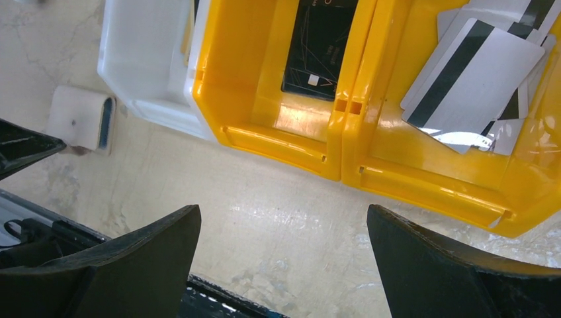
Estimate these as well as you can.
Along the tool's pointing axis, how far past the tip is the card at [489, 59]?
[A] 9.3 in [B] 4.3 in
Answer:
B
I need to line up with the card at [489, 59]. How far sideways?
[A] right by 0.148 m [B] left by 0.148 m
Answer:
A
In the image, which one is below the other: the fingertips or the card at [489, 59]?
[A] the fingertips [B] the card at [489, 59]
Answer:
A
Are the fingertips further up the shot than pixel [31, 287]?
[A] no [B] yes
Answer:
B
